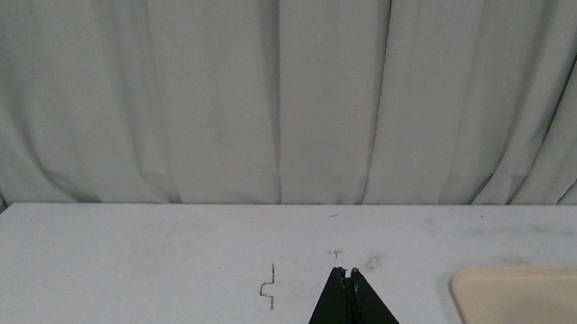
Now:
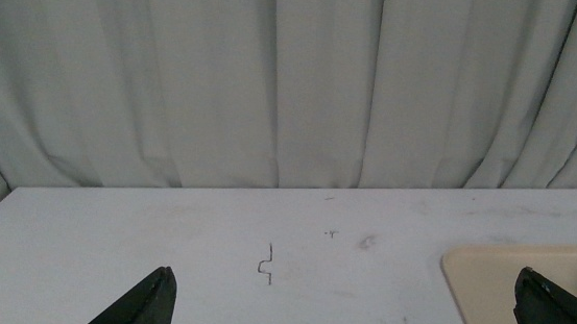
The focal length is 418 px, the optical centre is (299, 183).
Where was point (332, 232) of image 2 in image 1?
[336, 252]
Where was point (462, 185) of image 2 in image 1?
[470, 202]
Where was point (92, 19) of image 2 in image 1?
[89, 33]
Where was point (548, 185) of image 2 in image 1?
[559, 202]
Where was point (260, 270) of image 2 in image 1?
[262, 293]
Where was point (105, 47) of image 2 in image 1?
[103, 61]
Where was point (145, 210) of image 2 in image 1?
[143, 228]
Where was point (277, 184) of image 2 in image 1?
[279, 201]
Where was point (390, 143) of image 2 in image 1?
[396, 159]
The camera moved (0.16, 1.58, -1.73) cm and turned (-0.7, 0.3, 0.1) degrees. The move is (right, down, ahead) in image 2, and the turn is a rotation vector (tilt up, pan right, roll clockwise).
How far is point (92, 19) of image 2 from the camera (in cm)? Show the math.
Match in image 1: (89, 33)
Lens distortion: small
Without the rotation = (89, 33) rotated by (0.7, -0.3, -0.1) degrees = (85, 27)
Disparity in y = 27 - 19 = 8 px, too small to triangulate
Depth by eye ≈ 45.7 cm
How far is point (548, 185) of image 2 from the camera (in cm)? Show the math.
Match in image 1: (559, 202)
Lens distortion: small
Without the rotation = (559, 202) rotated by (0.7, -0.3, -0.1) degrees = (556, 196)
Disparity in y = 196 - 185 = 11 px
Pixels from centre = 196 - 183 = 13 px
Depth = (focal length · move down - pixels from centre · move ahead) / disparity = (418 · 1.58 - 13 · (-1.73)) / 11 = (660.44 - (-22.49)) / 11 = 682.93 / 11 = 62.1 cm
